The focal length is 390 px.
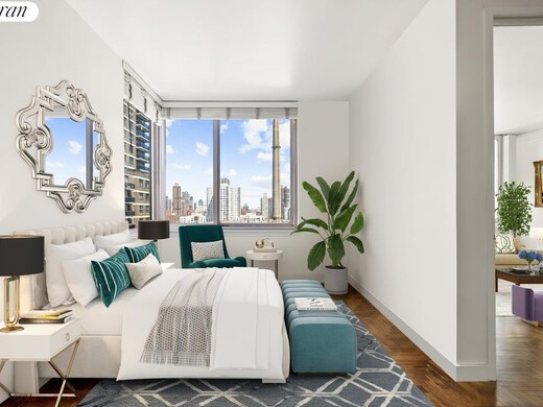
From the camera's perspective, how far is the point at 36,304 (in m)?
2.62

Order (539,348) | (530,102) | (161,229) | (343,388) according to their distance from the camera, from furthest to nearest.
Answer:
(530,102)
(161,229)
(539,348)
(343,388)

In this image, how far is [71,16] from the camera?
325 centimetres

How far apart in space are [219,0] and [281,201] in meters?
3.75

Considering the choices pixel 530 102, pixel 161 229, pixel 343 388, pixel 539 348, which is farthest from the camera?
pixel 530 102

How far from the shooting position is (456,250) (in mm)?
2780

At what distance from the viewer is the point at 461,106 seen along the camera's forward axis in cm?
279

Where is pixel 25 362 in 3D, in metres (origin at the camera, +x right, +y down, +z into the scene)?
(-1.60, 1.03, 2.47)

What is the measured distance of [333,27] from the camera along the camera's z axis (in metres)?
3.69

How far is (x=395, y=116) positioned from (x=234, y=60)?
1.89 m

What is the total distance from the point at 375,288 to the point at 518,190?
14.1 ft

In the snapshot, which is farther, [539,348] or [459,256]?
[539,348]

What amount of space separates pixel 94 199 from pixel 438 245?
10.0 feet

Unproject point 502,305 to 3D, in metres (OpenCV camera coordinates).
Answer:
(2.82, 1.24, 4.82)

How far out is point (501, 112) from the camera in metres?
6.46

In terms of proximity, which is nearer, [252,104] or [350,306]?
[350,306]

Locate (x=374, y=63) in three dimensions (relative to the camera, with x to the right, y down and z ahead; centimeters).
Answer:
(121, -165, 460)

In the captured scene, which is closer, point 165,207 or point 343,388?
point 343,388

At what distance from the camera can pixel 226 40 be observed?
12.8ft

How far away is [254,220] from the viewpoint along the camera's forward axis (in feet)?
21.3

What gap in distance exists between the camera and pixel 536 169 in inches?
307

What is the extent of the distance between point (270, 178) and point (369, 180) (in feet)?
6.16

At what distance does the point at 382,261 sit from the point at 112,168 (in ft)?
10.4
